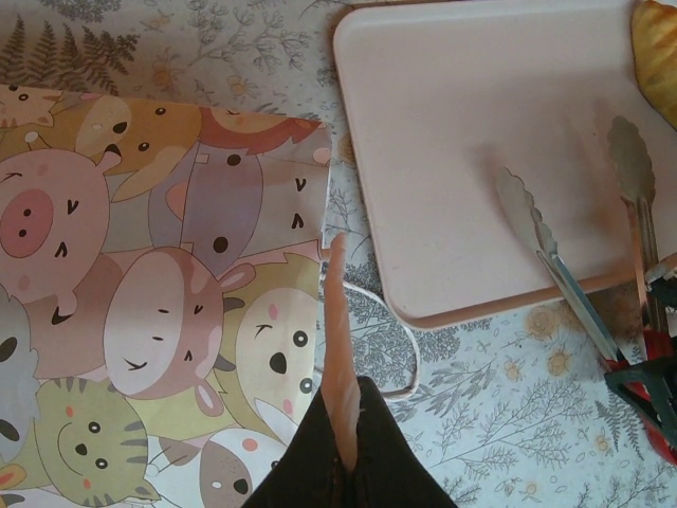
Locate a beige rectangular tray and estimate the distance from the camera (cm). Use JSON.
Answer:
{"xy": [455, 127], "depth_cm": 35.6}

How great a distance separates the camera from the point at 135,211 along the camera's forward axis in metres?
0.163

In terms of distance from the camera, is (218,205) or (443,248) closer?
(218,205)

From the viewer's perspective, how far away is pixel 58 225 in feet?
0.531

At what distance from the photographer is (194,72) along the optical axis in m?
0.320

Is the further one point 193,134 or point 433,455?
point 433,455

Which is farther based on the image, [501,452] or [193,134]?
[501,452]

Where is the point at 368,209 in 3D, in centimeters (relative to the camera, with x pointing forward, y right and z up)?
(33.2, 2.4, 3.5)

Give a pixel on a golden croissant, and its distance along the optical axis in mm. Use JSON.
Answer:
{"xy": [658, 42], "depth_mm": 373}

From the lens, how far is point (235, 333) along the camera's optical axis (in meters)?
0.156

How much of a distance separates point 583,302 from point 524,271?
0.053 m

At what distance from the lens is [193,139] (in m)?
0.171

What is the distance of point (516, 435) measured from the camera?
34.5 cm

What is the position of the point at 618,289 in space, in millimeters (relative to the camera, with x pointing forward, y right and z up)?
(375, 256, -33)

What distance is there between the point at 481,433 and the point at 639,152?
0.288 meters

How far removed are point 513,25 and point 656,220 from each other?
22.7 cm

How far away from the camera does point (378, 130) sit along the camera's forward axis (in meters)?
0.343

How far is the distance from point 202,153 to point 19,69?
0.237 meters

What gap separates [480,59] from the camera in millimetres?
367
